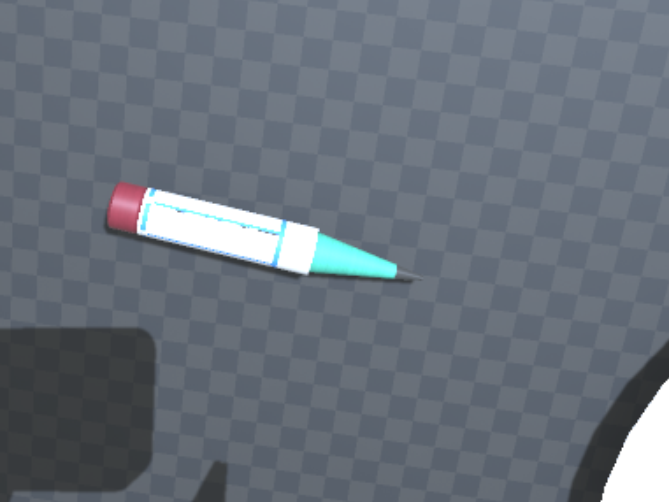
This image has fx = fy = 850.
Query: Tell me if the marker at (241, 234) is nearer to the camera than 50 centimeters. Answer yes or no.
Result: yes
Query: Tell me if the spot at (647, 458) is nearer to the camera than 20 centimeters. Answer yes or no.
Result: no
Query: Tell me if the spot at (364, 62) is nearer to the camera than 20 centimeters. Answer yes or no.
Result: no
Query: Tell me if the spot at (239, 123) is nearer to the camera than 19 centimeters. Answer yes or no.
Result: no
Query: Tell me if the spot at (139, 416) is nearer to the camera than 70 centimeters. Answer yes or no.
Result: yes
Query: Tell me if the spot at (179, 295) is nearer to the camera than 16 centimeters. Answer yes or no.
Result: no
